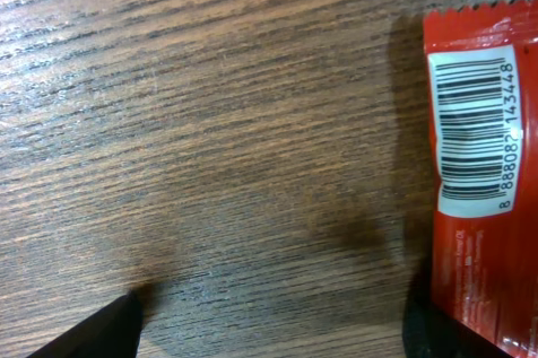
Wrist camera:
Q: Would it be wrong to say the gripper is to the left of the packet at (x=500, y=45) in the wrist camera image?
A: no
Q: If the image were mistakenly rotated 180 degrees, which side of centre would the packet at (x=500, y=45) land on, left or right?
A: left
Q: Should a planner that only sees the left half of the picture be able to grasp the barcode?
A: no
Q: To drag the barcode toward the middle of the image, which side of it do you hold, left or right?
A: left
